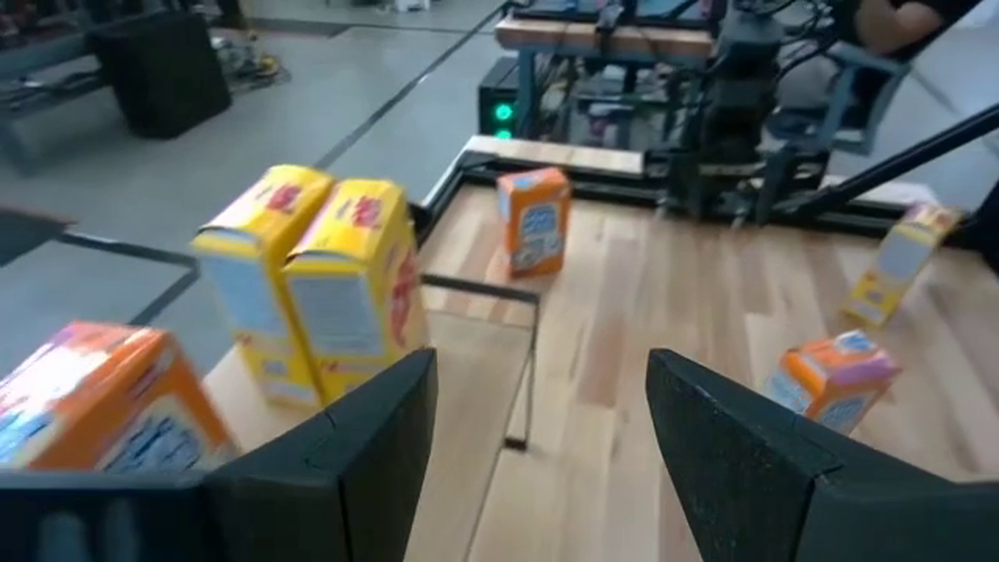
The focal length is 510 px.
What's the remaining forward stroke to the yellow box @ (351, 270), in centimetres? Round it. 11
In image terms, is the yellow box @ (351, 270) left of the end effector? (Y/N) Y
